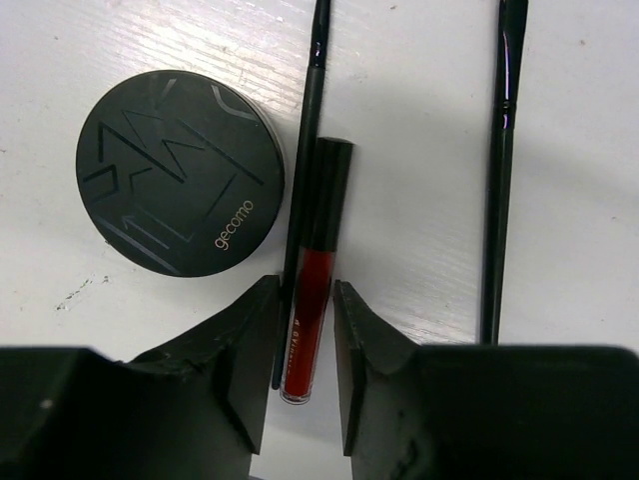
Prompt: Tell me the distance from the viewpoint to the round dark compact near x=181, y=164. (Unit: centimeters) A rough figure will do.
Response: 12 centimeters.

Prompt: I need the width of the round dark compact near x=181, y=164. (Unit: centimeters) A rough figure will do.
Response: 6 centimeters.

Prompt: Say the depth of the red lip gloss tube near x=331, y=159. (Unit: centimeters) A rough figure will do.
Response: 13 centimeters.

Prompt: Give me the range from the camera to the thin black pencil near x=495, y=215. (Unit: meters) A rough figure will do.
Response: 0.14 meters.

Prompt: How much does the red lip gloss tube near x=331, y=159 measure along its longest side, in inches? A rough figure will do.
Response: 4 inches.

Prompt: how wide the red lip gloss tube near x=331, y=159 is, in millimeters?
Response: 11 millimeters.

